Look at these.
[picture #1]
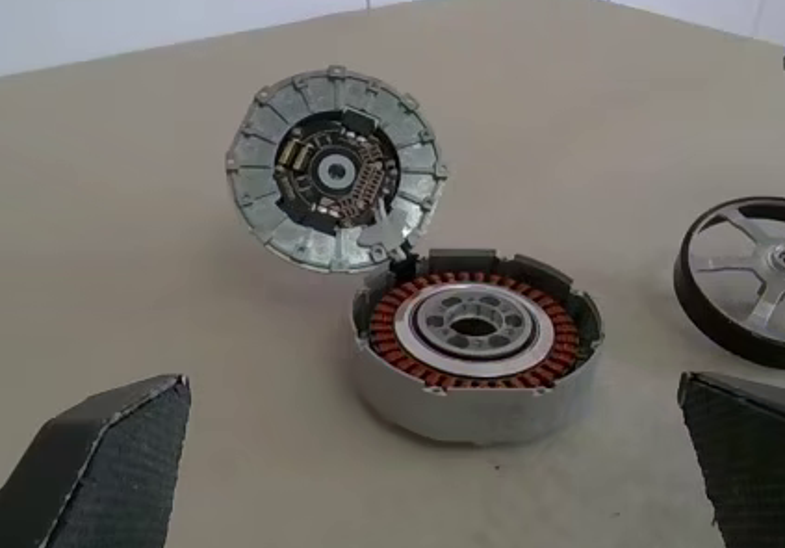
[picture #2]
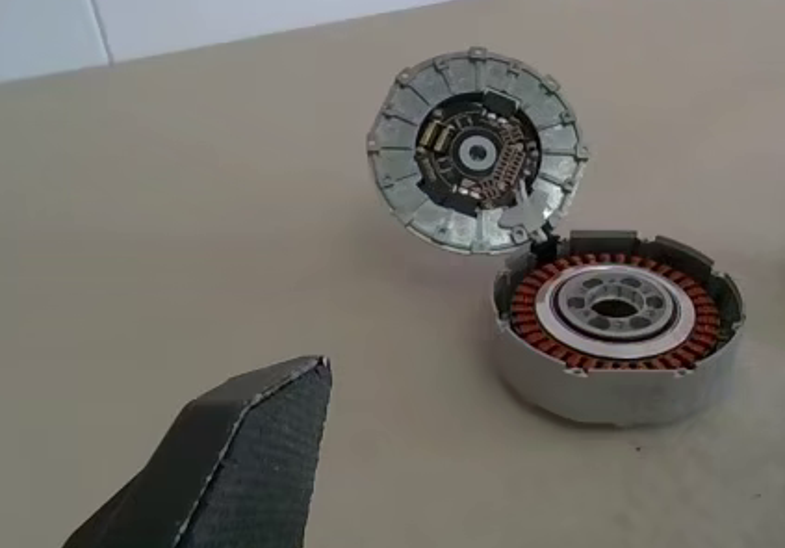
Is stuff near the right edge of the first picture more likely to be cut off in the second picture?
yes
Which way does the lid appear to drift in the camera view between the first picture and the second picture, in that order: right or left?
right
